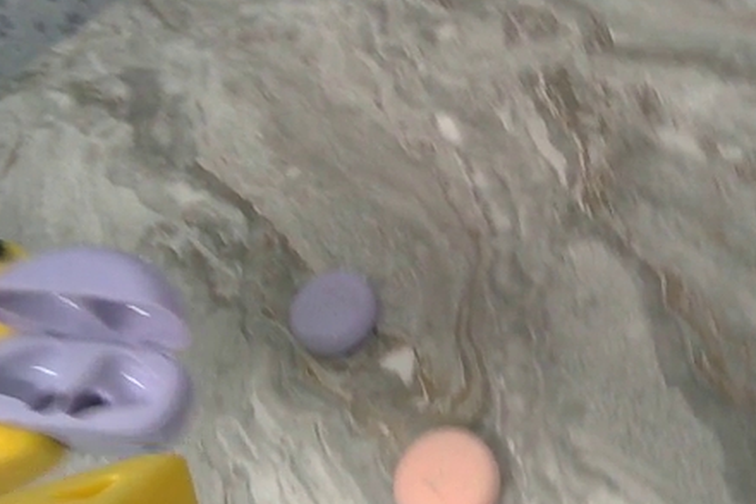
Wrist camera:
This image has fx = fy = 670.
Operator: To separate the lilac disc seen at (332, 315) from the gripper, is it good advice to move the lilac disc seen at (332, 315) toward the camera image's right? Return JSON.
Robot: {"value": "no"}
Operator: If a robot mixed up left and right and fetched what it thought was the left one of the pink round disc seen at (447, 482) and the lilac disc seen at (332, 315) in this image, which would it bring, the pink round disc seen at (447, 482) or the lilac disc seen at (332, 315)? Return JSON.
Robot: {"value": "the pink round disc"}
Operator: Tapping the lilac case seen at (85, 375) on its left edge sends it which way, toward the centre or away from the centre of the image? Return JSON.
Robot: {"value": "toward the centre"}
